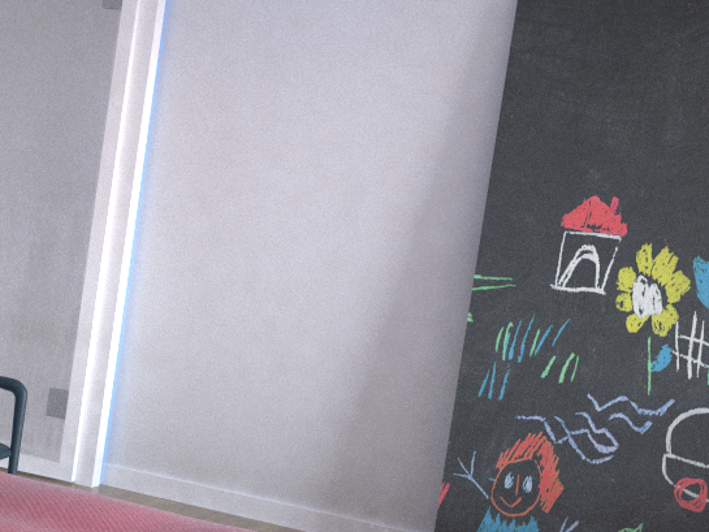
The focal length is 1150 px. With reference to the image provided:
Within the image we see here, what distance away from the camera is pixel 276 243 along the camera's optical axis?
4.02 m

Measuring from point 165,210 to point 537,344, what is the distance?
4.73 ft

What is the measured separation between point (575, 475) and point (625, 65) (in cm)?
126

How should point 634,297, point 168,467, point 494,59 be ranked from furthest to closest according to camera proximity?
point 168,467, point 494,59, point 634,297

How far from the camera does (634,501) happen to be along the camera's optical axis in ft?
11.3

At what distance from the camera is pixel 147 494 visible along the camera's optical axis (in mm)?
4110

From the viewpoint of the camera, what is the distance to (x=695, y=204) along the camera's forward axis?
351 cm

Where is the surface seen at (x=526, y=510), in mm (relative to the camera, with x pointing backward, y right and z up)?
(-3519, 511, -733)

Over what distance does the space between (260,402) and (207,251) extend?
1.87ft

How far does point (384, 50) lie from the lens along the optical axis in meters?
3.93

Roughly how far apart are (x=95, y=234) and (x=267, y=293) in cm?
67

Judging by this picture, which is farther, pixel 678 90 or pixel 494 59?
pixel 494 59

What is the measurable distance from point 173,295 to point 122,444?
1.89ft

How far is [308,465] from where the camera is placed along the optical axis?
3947 mm

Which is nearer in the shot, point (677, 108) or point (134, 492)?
point (677, 108)

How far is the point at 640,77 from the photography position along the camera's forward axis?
3.61 m

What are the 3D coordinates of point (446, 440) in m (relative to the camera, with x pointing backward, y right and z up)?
(-3.81, 0.30, -0.57)

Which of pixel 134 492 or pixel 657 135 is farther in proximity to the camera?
pixel 134 492

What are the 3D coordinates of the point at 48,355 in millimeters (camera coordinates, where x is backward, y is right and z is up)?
(-4140, -1118, -329)

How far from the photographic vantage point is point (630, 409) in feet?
11.4

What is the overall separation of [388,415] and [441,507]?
1.33 ft

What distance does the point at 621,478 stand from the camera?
11.3 ft

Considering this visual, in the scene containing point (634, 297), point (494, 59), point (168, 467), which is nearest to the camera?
point (634, 297)
